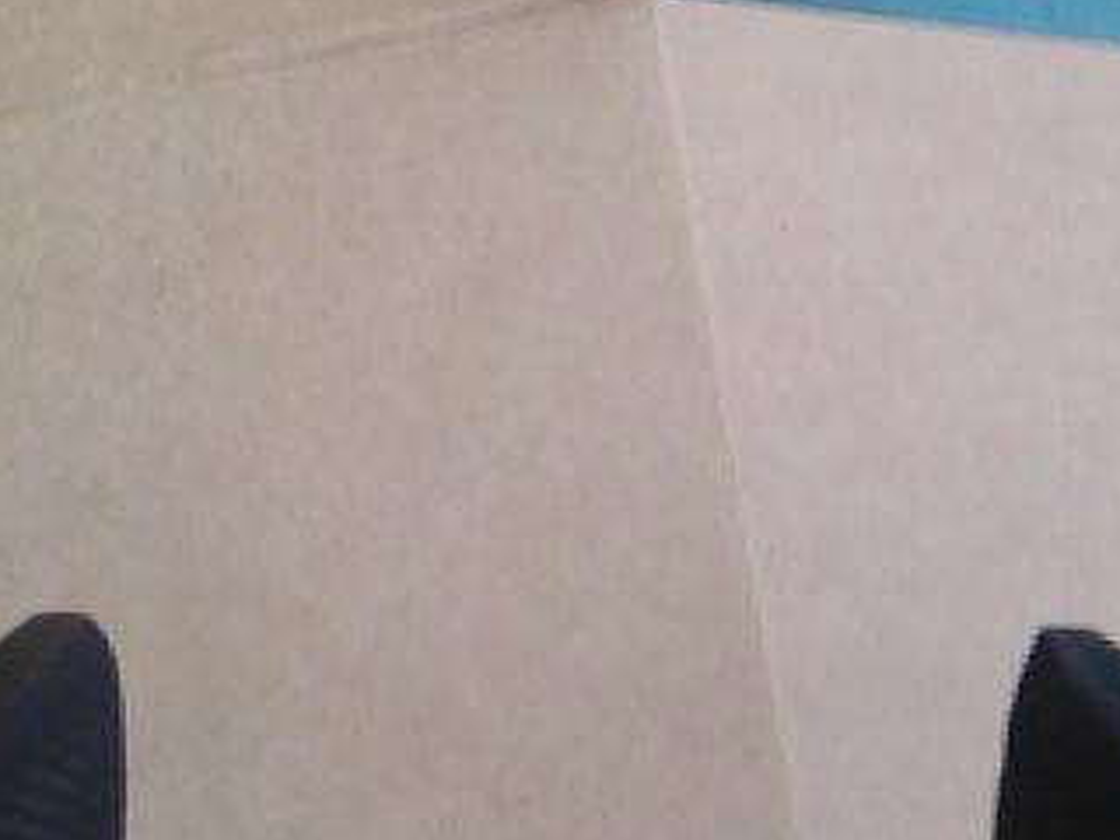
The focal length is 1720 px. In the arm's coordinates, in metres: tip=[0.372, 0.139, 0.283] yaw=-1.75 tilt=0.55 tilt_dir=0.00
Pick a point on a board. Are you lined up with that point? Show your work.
Board: at (131, 306)
Going straight down, the gripper lands at: (656, 659)
Offset right in the image ≈ -0.104 m
Offset up in the image ≈ 0.065 m
Image right, in the arm's axes = (cos(yaw), sin(yaw)) = (cos(-1.75), sin(-1.75)) = (-0.178, -0.984)
Image up, in the arm's axes = (-sin(yaw), cos(yaw)) = (0.984, -0.178)
Move = offset right × image right + offset up × image up = -0.104 × (-0.178, -0.984) + 0.065 × (0.984, -0.178) = (0.082, 0.091) m
Target = tip + move = (0.372, 0.139) + (0.082, 0.091) = (0.454, 0.230) m
Length of the move = √(0.082² + 0.091²) = 0.122 m
Lined up (within 0.02 m)? 0.122 ≥ 0.02, so no
